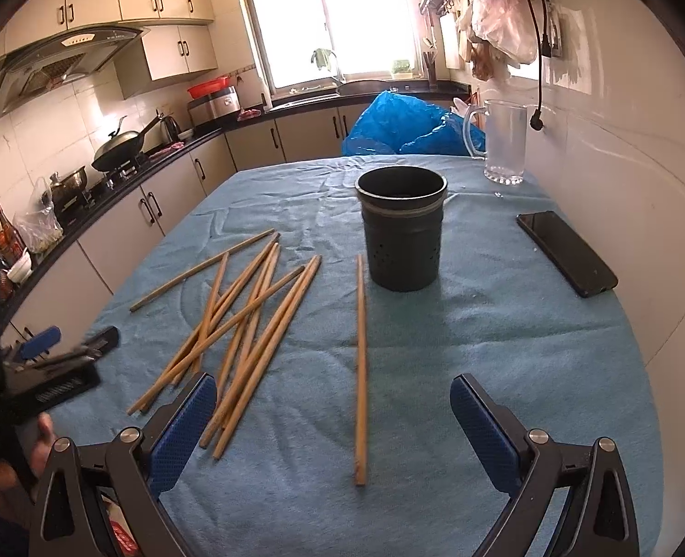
How far does the point at (432, 282) lie from the point of view of this shot (m)?
=> Somewhere near 0.276 meters.
What's the depth of the point at (367, 188) in this frame (m)?
=> Looks like 0.259 meters.
Guess how far the point at (506, 230) is from the lens. Use m.
=> It's about 0.328 meters away.
Work out how far the point at (432, 282) is from the point at (568, 229). Use m.
=> Around 0.236 meters, point to point.
I'm trying to tell which is farther from the camera, the point at (489, 272) or the point at (454, 95).
=> The point at (454, 95) is further.
